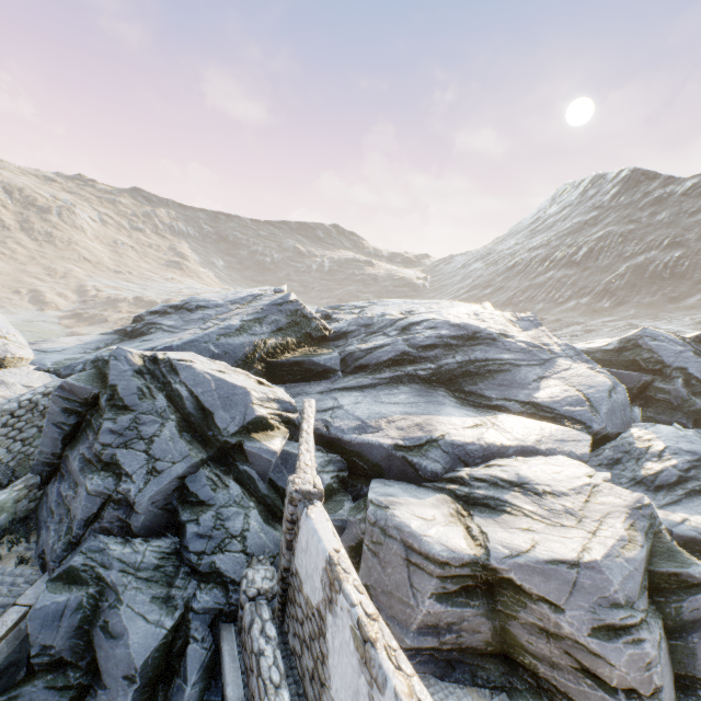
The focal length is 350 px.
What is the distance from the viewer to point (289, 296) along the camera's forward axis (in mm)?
17203

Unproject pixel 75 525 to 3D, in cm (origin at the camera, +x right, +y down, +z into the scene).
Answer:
(-639, 405, 813)

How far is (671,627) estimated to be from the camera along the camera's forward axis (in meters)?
7.16

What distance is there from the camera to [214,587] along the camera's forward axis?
772cm

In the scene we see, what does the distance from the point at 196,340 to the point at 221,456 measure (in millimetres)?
5811

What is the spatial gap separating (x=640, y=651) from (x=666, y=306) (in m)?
81.3

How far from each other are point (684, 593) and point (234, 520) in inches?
388

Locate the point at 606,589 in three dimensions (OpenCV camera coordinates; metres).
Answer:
(4.64, 4.34, 6.36)

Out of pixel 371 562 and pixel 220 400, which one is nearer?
pixel 371 562

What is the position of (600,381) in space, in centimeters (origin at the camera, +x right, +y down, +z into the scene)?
(1112, 139, 1557)

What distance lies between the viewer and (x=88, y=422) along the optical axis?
9992 mm

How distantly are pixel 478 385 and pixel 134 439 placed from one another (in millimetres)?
13183

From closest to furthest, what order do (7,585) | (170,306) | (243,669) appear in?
(243,669)
(7,585)
(170,306)

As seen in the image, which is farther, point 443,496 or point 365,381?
point 365,381

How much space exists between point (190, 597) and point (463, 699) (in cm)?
586

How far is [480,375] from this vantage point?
53.4ft

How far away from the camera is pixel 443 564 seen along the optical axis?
7172 mm

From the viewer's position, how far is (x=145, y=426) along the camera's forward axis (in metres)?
9.16

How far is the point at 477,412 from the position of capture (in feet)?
45.8

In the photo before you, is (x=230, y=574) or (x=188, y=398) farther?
(x=188, y=398)

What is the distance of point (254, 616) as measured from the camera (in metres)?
6.77

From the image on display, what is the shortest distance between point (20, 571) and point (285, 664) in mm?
6578

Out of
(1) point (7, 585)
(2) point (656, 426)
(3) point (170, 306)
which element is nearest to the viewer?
(1) point (7, 585)
